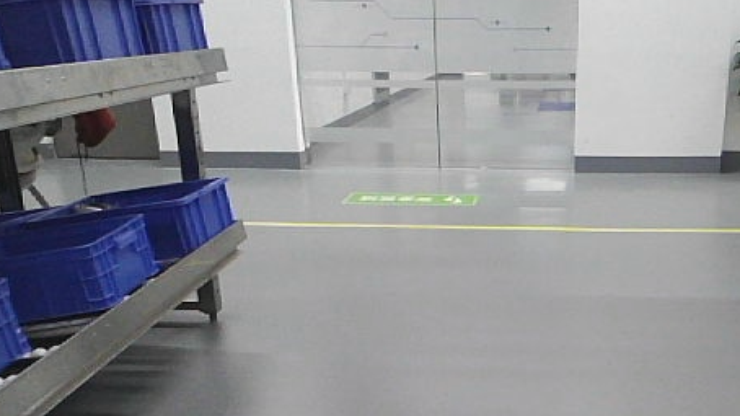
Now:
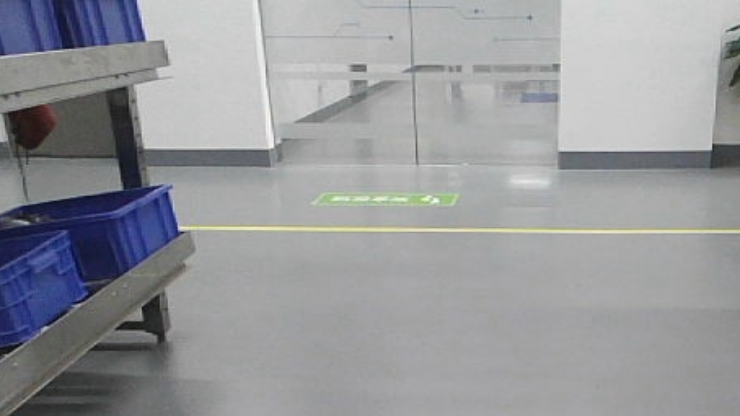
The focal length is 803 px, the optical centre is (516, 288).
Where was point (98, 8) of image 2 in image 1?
[171, 19]
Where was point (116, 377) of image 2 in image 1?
[175, 349]
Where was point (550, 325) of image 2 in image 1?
[565, 311]
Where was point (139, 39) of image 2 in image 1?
[203, 47]
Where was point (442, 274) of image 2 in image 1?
[465, 266]
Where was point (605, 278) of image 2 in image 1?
[617, 271]
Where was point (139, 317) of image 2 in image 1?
[195, 298]
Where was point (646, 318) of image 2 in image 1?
[654, 306]
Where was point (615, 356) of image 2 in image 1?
[625, 338]
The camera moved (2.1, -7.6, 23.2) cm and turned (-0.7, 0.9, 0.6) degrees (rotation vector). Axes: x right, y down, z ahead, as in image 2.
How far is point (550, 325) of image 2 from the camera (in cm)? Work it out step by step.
Same point in image 1: (565, 311)
Lens distortion: small
Without the rotation = (565, 311) rotated by (0.7, -0.9, -0.6) degrees = (553, 301)
Disparity in y = 301 - 325 = -24 px
Pixels from centre = 301 - 288 = 13 px
Depth = (focal length * move down - pixels from centre * move ahead) / disparity = (803 * (-7.6) - 13 * 23.2) / (-24) = (-6102.8 - 301.6) / (-24) = -6404.4 / (-24) = 266.8 cm
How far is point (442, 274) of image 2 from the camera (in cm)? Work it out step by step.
Same point in image 1: (465, 266)
Lens distortion: small
Without the rotation = (465, 266) rotated by (0.7, -0.9, -0.6) degrees = (452, 257)
Disparity in y = 257 - 274 = -17 px
Pixels from centre = 257 - 288 = -31 px
Depth = (focal length * move down - pixels from centre * move ahead) / disparity = (803 * (-7.6) - (-31) * 23.2) / (-17) = (-6102.8 - (-719.2)) / (-17) = -5383.6 / (-17) = 316.7 cm
